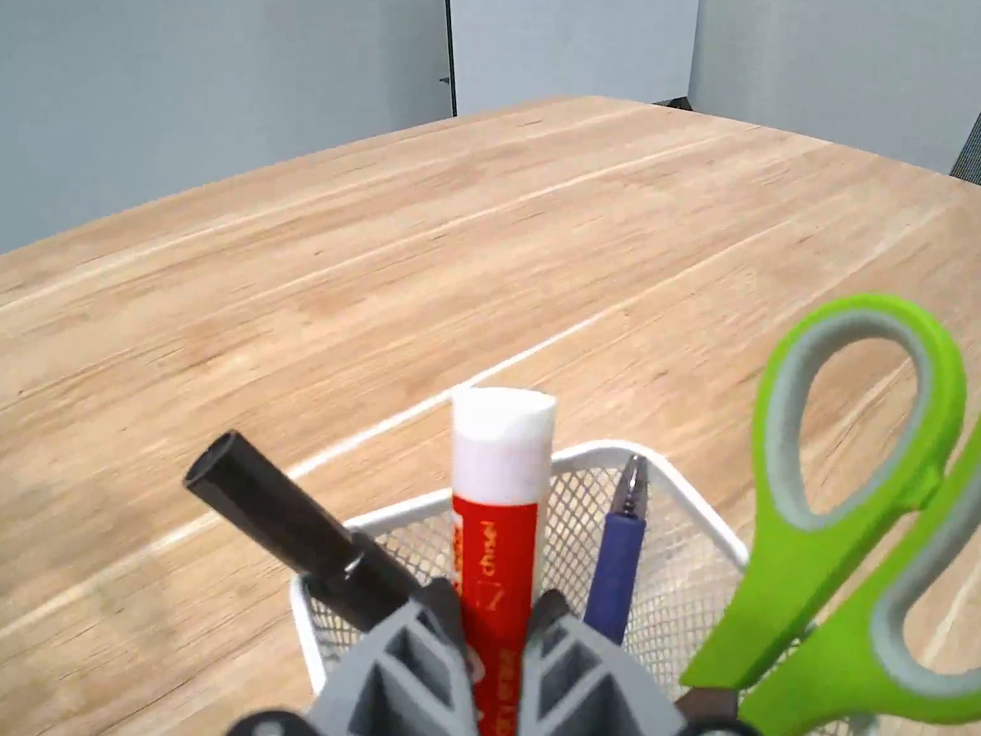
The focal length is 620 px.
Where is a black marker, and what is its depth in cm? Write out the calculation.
Location: (291, 519)
Edges: (279, 560), (322, 507)
Apparent size = sqrt((322 - 279)**2 + (560 - 507)**2) = 68 px
Real size ~ 1.4 cm
Depth = focal length * real size / apparent size = 620 * 1.4 / 68 = 12.8 cm
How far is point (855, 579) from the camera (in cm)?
25.6
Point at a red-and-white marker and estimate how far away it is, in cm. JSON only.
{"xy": [498, 554], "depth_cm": 10.2}
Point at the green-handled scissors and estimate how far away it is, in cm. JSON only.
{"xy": [781, 601], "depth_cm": 11.6}
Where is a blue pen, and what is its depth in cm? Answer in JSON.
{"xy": [618, 554], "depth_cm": 15.7}
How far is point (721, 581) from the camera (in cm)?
14.6
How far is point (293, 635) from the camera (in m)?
0.246
